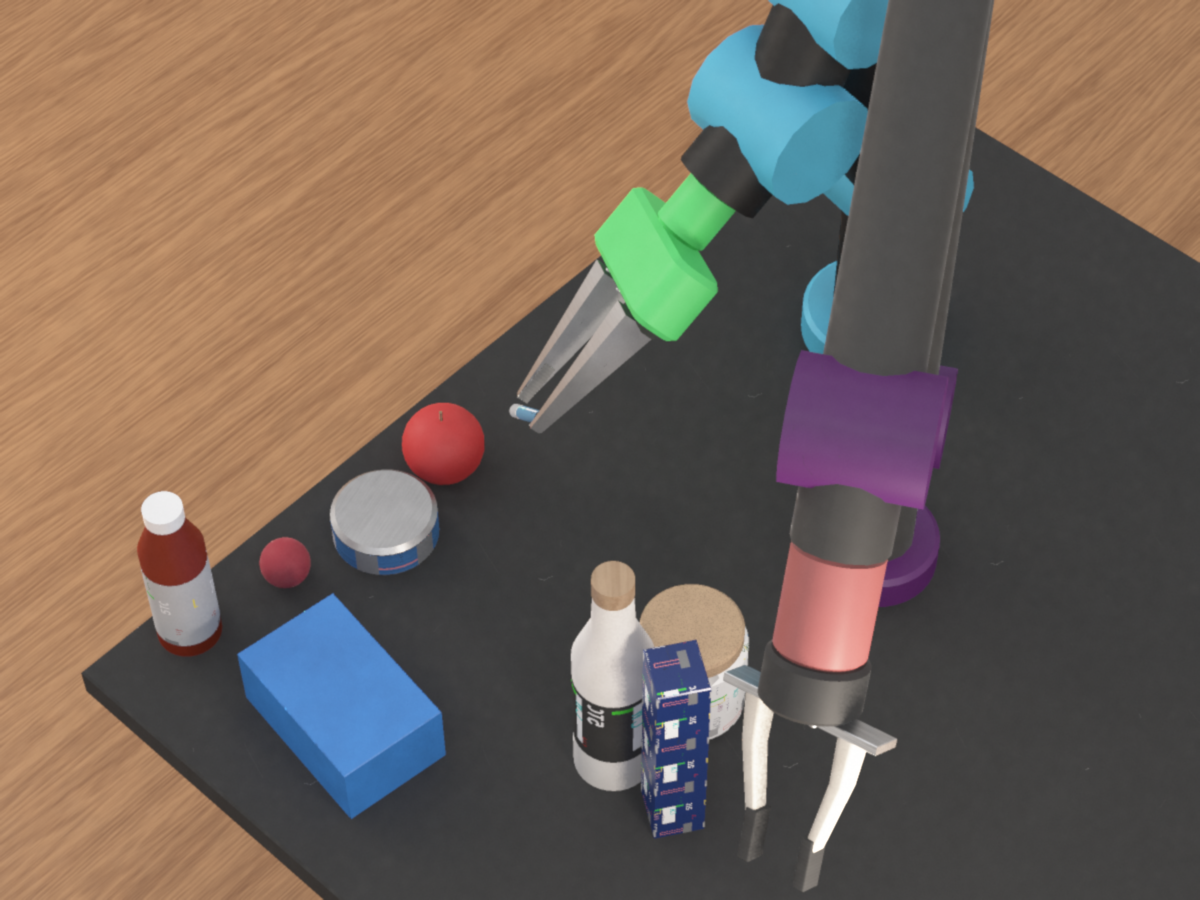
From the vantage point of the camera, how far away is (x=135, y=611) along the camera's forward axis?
2.838 m

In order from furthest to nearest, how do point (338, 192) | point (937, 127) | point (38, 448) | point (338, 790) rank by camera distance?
point (338, 192) → point (38, 448) → point (338, 790) → point (937, 127)

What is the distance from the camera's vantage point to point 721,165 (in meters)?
1.877

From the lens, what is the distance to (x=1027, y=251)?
2.275 m

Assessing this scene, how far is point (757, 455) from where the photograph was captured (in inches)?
84.13

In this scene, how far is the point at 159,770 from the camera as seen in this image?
2.714 meters

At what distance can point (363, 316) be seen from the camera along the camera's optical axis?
3.099m

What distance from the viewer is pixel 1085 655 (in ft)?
6.608

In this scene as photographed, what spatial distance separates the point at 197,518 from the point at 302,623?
981mm

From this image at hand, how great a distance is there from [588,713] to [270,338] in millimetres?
1309

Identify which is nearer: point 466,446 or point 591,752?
point 591,752

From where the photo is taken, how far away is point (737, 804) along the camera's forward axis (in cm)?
193.4

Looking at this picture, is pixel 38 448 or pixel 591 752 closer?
pixel 591 752

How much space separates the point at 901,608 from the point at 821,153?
15.17 inches

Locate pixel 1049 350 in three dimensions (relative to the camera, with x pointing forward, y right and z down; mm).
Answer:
(2205, 380, -84)

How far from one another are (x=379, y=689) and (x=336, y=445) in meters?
1.078

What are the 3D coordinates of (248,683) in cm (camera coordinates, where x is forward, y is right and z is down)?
(196.6, -26.5, 17.6)

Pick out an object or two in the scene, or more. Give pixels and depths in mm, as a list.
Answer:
- bottle (178, 578): 1937 mm
- ball (285, 562): 2028 mm
